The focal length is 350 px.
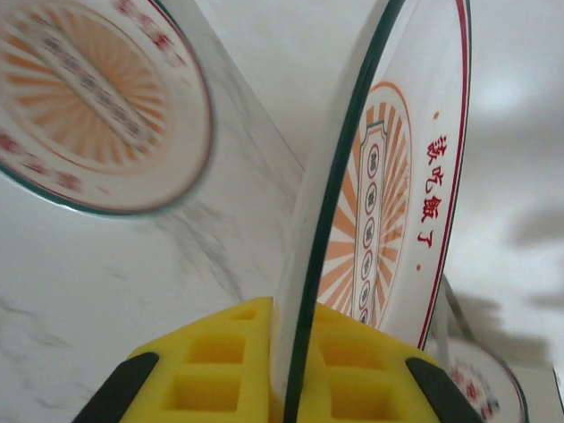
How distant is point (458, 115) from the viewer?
7.06 inches

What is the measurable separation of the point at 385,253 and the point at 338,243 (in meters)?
0.054

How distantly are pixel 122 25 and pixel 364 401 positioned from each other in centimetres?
32.2

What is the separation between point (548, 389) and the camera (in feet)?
1.940

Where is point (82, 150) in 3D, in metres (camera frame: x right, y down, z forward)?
(-0.132, -0.040, 0.229)

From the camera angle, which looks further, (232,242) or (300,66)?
(300,66)

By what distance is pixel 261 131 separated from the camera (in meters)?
0.418

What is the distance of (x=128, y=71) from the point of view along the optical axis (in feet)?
0.894

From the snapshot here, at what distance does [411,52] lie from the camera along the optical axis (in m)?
0.129

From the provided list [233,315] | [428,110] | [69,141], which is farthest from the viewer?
[69,141]

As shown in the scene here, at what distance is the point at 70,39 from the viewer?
0.783ft

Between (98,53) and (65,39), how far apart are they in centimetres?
2.3

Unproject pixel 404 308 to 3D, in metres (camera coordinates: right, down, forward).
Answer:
(0.068, 0.054, 0.195)

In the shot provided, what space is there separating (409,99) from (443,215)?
83mm

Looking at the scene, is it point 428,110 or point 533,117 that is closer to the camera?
point 428,110

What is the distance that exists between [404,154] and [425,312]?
103 millimetres

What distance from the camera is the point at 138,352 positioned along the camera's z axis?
0.065 m

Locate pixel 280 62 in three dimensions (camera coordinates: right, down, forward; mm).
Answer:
(-2, -167, 389)

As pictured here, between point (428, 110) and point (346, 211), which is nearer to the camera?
point (346, 211)

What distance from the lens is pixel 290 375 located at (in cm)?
5.7

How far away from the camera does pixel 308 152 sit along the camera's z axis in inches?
18.26

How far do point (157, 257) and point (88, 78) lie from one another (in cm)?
13.7

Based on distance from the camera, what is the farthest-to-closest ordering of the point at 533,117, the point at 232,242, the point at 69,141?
the point at 533,117
the point at 232,242
the point at 69,141
